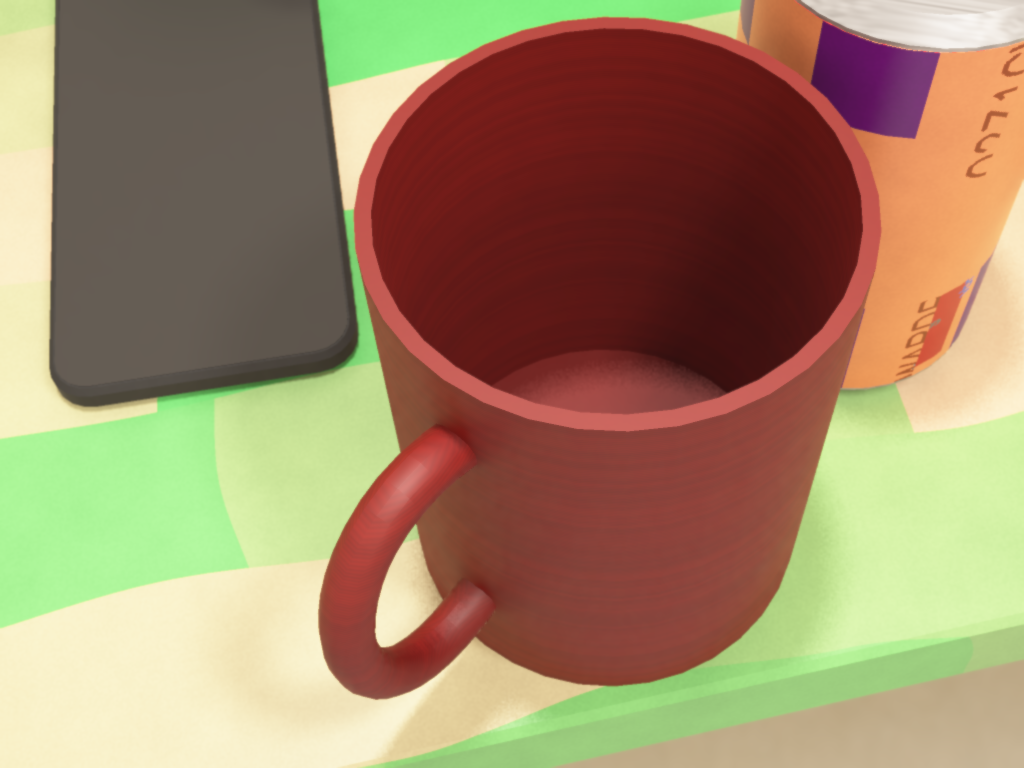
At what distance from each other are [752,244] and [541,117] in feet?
0.17

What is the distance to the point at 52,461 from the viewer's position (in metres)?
0.35

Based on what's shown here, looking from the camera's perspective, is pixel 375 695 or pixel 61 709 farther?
pixel 61 709

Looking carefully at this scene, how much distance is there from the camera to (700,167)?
0.948 ft

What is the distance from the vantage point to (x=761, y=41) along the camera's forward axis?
27.6cm

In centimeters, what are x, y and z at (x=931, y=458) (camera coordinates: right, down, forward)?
(10.0, 1.8, 34.0)

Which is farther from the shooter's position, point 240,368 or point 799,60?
point 240,368

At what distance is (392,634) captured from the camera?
32.2 cm

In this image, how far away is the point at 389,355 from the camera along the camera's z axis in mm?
241

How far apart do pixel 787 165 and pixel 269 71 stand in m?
0.19

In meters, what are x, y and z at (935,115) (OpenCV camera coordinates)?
(0.078, -0.050, 0.264)

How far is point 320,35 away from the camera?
413 millimetres

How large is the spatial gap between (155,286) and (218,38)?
0.09 meters

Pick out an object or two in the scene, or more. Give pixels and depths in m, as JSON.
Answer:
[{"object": "mug", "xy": [608, 294], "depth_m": 0.335}]

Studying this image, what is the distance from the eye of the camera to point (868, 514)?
1.092 ft

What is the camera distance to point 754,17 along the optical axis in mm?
276

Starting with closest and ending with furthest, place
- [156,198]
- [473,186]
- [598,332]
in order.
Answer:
[473,186] < [598,332] < [156,198]

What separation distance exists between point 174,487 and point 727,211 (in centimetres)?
14.8
